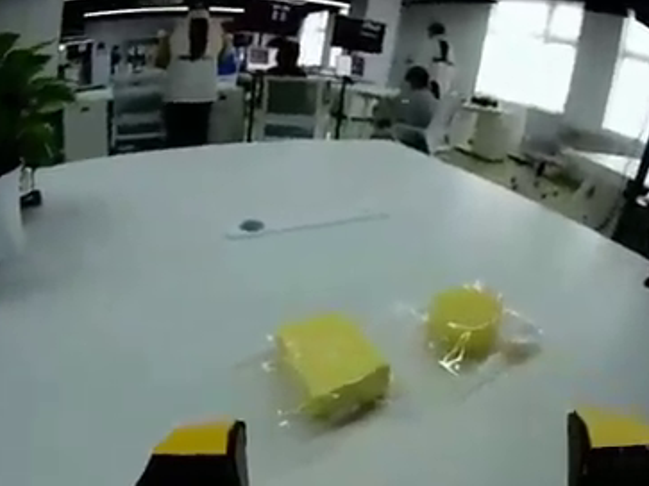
Estimate the distance that separates the square block seen at (331, 361) and the round block seen at (463, 320). Answer: About 146mm.
What is the direct line distance between the point at (347, 38) and the point at (168, 140)? Answer: About 2024mm.
Estimate the distance that separates the point at (170, 404) and the point at (167, 454). Answer: About 243mm.
